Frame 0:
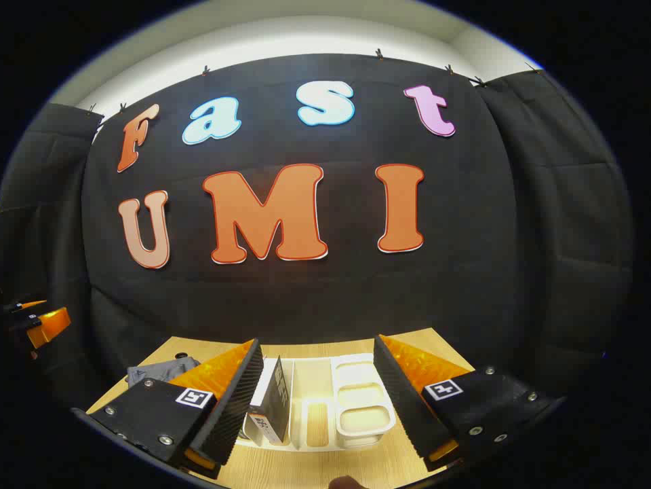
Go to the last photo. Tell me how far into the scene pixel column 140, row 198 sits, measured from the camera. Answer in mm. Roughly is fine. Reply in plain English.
It's about 519 mm away.
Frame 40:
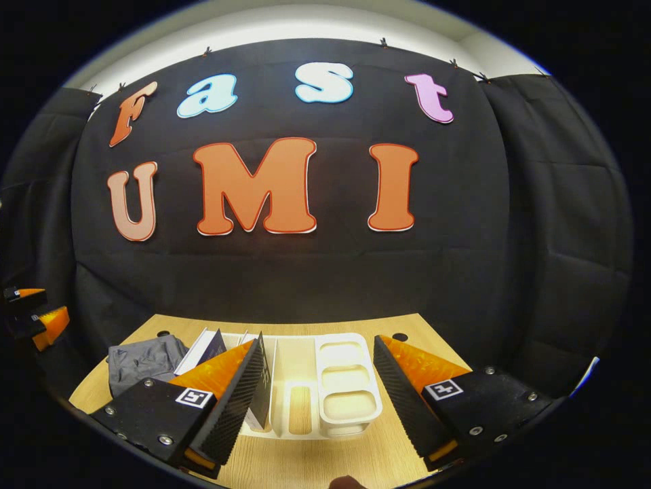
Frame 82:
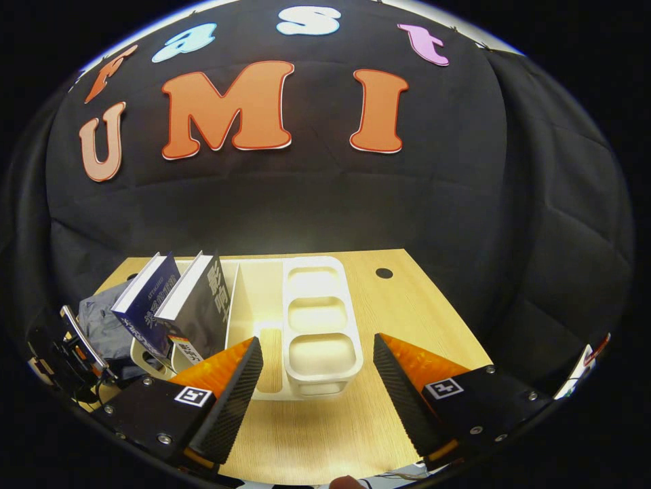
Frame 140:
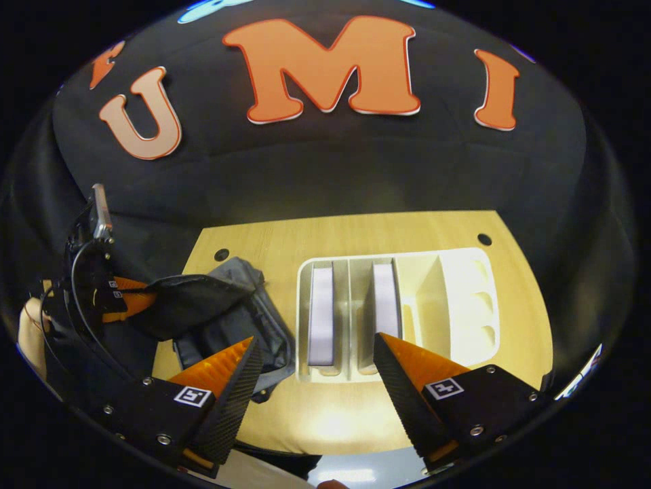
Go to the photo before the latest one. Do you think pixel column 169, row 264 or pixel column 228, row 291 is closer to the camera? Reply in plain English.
It looks like pixel column 169, row 264 is nearer.
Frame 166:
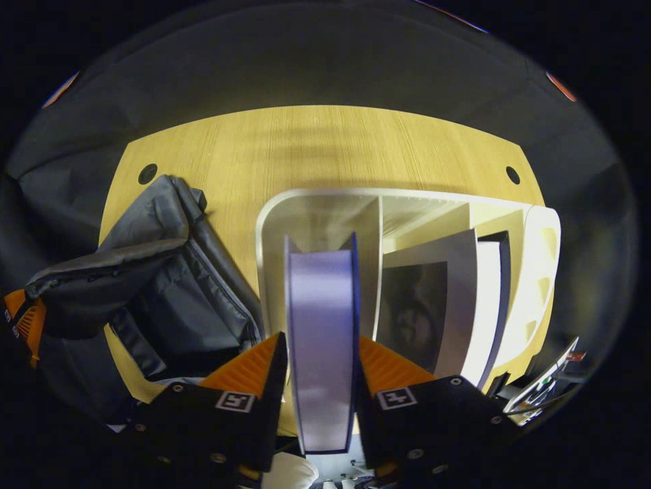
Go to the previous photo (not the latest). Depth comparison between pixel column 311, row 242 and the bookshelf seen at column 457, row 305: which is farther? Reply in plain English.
I think pixel column 311, row 242.
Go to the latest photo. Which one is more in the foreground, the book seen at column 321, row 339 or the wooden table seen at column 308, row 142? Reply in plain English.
The book is the nearer one.
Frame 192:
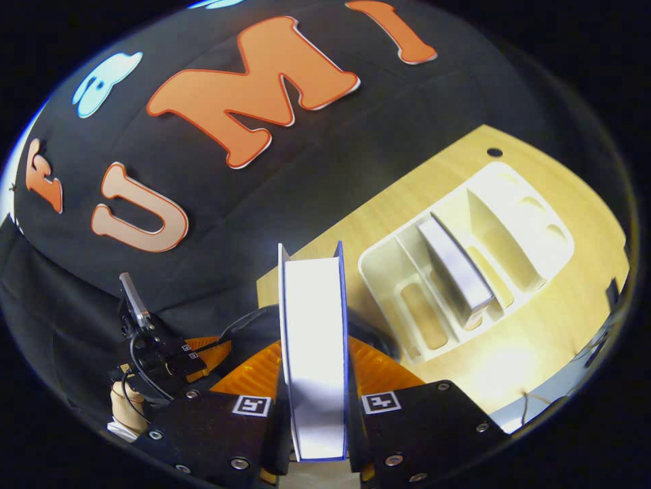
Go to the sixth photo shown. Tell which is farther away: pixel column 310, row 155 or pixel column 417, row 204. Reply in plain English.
I'd go with pixel column 417, row 204.
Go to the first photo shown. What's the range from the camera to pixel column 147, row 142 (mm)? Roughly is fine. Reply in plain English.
Maybe 476 mm.
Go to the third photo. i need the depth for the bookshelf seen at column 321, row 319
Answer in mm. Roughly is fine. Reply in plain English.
Looks like 297 mm.
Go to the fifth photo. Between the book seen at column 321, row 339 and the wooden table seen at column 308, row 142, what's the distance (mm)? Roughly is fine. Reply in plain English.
About 379 mm.
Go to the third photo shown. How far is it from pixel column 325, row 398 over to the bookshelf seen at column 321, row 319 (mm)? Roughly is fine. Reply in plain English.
Looks like 188 mm.
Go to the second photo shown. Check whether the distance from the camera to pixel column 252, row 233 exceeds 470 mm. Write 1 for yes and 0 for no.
1
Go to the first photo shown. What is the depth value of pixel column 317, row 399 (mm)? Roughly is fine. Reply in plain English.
Roughly 424 mm.
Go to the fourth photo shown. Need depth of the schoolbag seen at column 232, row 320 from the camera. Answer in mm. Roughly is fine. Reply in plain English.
About 468 mm from the camera.
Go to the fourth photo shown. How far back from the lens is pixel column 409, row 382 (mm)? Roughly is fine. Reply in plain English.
Close to 79 mm.
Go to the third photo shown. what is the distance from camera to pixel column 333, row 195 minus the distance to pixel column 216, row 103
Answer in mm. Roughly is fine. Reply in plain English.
Pixel column 333, row 195 sits 240 mm further back.
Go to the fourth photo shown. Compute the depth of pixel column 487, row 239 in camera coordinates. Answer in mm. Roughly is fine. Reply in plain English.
Close to 558 mm.
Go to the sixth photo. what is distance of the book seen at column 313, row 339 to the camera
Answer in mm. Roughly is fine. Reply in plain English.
105 mm from the camera.
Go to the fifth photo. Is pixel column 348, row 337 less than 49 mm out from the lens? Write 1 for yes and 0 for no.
0
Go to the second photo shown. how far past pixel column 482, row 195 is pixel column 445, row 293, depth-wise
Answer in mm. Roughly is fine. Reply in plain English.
117 mm behind.
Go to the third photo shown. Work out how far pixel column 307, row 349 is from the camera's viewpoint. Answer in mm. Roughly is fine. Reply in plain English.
About 260 mm from the camera.
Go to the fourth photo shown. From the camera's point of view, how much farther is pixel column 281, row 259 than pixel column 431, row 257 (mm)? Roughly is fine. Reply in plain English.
Close to 267 mm.
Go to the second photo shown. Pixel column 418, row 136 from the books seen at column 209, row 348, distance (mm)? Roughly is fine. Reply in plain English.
Around 807 mm.
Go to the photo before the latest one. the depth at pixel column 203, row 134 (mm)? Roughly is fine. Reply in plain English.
361 mm from the camera.
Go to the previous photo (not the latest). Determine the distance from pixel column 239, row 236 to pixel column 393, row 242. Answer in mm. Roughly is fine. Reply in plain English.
About 249 mm apart.
